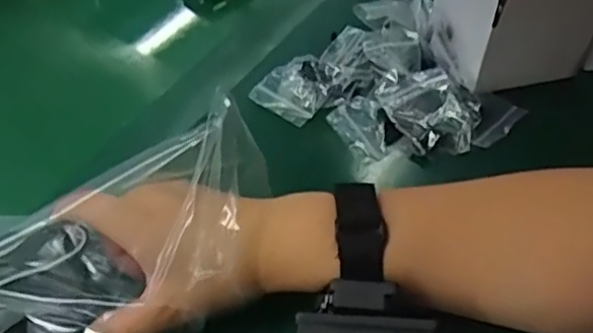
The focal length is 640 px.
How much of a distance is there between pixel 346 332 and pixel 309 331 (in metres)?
0.019

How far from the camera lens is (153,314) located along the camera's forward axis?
33.1cm

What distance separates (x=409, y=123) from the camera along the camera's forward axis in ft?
1.446

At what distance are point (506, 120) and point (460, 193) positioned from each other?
0.391 feet

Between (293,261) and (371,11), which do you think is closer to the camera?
(293,261)

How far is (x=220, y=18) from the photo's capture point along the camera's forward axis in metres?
0.598

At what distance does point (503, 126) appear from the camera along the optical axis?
0.443 m

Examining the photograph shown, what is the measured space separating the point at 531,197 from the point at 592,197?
0.030 m

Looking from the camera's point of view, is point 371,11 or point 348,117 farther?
point 371,11

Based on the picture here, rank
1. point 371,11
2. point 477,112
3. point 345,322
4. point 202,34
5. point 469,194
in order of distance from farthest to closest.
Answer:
point 202,34 → point 371,11 → point 477,112 → point 469,194 → point 345,322

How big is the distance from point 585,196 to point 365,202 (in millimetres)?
116

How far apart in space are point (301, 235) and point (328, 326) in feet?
0.159

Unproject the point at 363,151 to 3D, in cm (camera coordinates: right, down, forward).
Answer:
(4.6, -1.0, 43.8)

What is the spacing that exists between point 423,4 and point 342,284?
259mm

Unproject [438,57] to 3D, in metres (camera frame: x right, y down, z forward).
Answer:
(0.102, -0.079, 0.458)

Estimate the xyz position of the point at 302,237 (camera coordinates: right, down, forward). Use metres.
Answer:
(0.003, 0.037, 0.330)

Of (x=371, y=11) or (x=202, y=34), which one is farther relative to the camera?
(x=202, y=34)

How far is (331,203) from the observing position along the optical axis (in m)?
0.339

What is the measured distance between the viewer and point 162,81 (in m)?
0.514

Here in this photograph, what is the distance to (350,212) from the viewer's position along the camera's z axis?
33.3 centimetres

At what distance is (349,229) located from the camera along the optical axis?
0.327 meters

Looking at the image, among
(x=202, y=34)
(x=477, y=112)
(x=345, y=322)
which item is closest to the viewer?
(x=345, y=322)

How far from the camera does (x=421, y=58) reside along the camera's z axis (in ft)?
1.511
